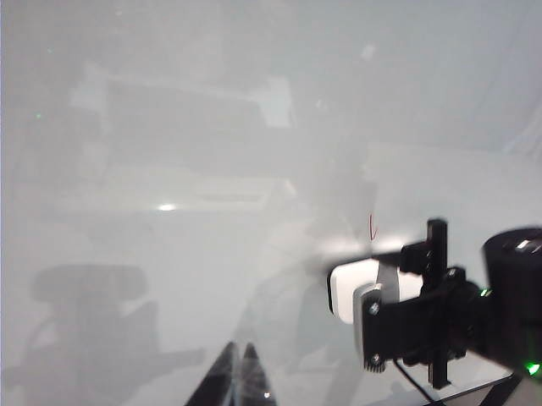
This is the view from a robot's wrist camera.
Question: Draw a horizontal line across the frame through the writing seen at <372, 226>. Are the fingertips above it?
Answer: No.

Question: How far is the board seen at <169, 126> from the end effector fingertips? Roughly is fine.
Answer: 23 centimeters.

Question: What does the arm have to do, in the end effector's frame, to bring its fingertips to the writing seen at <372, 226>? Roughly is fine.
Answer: 11 centimeters to the right, 15 centimeters down, 30 centimeters forward.

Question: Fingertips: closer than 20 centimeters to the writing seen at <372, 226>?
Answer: No.

